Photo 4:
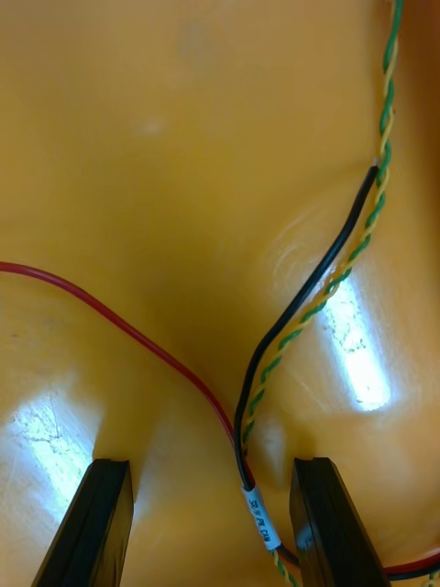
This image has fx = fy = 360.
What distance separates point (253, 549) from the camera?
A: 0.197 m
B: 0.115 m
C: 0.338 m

B

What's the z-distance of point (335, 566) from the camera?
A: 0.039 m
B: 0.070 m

B

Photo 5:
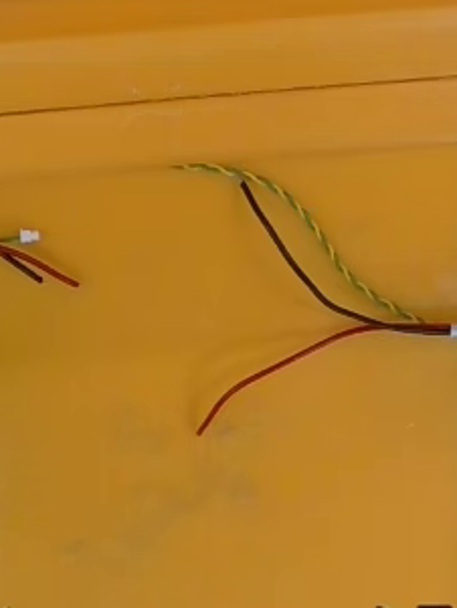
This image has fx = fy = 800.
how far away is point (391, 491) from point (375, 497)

0.006 m

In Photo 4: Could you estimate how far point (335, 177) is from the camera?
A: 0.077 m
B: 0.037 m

A

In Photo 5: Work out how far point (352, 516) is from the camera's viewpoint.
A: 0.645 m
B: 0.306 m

B

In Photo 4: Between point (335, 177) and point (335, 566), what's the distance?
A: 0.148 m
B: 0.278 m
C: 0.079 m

C

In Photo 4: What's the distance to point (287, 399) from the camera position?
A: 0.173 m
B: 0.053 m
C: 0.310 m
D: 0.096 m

D

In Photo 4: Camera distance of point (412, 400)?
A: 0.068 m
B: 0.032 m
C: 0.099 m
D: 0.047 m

C

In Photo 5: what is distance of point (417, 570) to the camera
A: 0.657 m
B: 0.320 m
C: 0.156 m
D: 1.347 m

B

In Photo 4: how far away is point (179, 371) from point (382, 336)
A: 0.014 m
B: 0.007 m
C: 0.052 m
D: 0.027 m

C

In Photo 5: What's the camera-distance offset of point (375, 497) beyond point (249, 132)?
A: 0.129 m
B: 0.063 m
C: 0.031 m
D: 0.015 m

A

